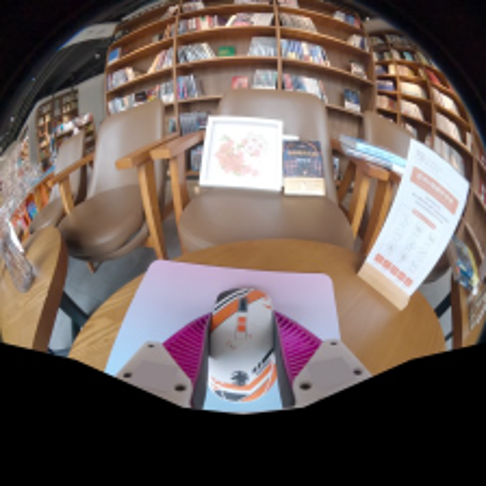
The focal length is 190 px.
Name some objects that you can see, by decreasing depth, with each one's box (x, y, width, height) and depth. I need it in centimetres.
- white framed picture: [200, 117, 82, 74]; 64.0 cm
- dark blue book: [282, 141, 43, 54]; 61.6 cm
- brown leather chair: [54, 100, 113, 165]; 56.2 cm
- brown leather chair: [152, 89, 202, 163]; 53.2 cm
- wooden sign holder: [358, 263, 52, 47]; 19.6 cm

